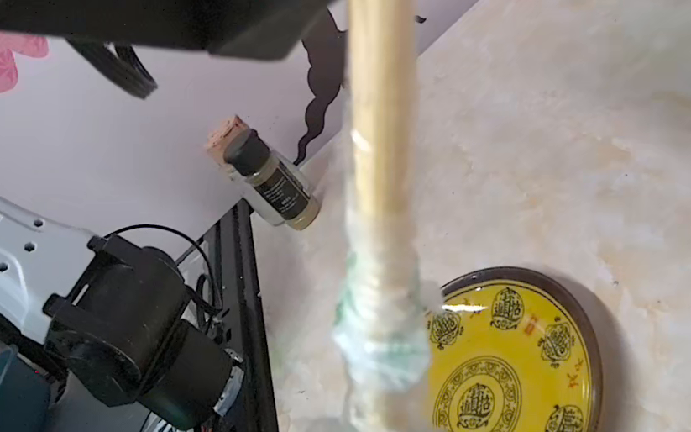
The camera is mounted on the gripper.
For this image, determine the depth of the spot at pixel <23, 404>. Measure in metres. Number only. 0.686
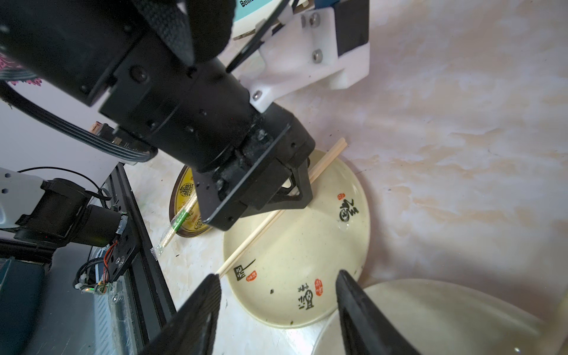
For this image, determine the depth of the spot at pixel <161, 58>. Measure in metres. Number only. 0.080
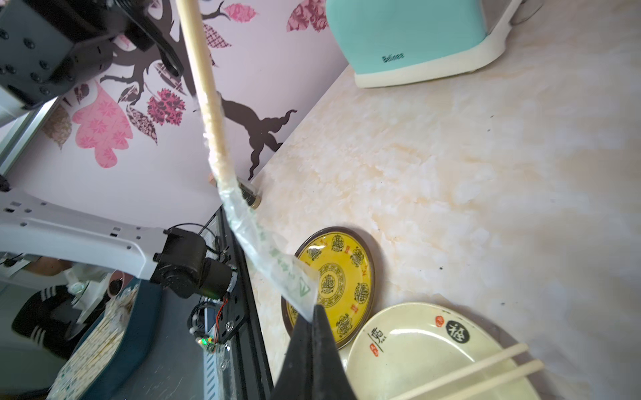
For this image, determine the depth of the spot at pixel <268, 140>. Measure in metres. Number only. 0.698
